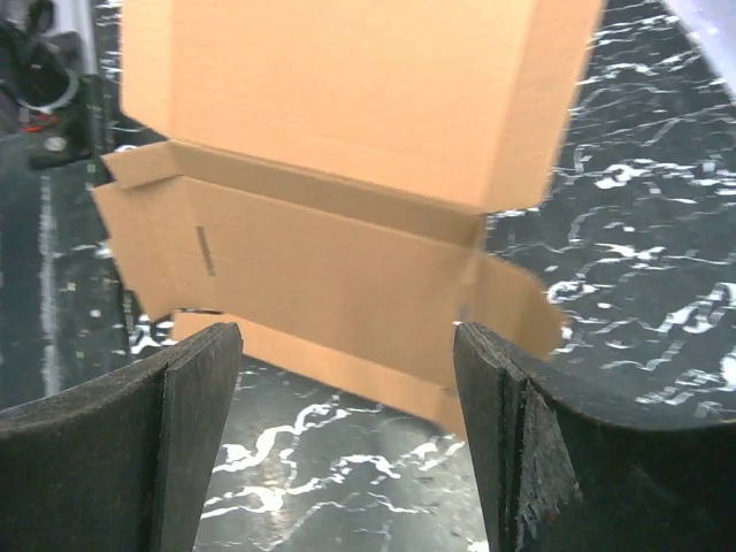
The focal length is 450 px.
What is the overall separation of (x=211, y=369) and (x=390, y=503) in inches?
11.89

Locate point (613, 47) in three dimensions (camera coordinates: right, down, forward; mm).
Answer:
(297, -283, 544)

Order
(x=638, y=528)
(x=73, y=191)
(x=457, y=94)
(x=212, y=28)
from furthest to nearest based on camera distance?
(x=73, y=191) > (x=212, y=28) > (x=457, y=94) > (x=638, y=528)

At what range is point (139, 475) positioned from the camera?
0.09 m

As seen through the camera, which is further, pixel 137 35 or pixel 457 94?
pixel 137 35

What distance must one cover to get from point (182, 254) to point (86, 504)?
28.7 centimetres

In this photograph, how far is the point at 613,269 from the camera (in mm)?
443

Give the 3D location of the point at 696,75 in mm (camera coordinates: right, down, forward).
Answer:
(385, -241, 526)

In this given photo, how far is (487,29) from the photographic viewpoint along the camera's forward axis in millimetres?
195

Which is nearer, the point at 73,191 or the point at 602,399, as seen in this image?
the point at 602,399

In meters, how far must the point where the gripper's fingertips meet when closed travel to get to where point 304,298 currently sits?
0.19

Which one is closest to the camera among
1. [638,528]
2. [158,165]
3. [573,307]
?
[638,528]

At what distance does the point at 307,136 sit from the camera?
9.42 inches

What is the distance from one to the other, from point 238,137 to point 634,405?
23.6 centimetres

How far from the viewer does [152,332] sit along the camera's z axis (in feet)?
1.42

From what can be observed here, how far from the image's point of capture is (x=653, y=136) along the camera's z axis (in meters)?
0.50

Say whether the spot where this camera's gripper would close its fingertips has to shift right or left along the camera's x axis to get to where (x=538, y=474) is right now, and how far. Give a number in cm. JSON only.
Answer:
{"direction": "right", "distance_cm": 4.1}

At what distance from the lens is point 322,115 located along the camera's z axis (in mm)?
233

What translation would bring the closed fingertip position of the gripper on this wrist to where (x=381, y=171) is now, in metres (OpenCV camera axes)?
(0.014, -0.072, 0.081)

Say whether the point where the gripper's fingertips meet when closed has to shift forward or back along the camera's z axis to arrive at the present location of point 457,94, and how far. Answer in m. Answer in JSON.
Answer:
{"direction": "forward", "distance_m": 0.057}

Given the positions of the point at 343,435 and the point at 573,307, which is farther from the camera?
the point at 573,307

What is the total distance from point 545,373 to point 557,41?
0.498 ft

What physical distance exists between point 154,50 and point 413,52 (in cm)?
14.8

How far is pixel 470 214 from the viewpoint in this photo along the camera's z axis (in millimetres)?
224

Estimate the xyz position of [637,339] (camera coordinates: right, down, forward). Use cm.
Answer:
(25.0, 5.5, 41.8)

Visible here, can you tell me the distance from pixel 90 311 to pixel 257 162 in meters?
0.30

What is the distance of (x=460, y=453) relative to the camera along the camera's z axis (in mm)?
387
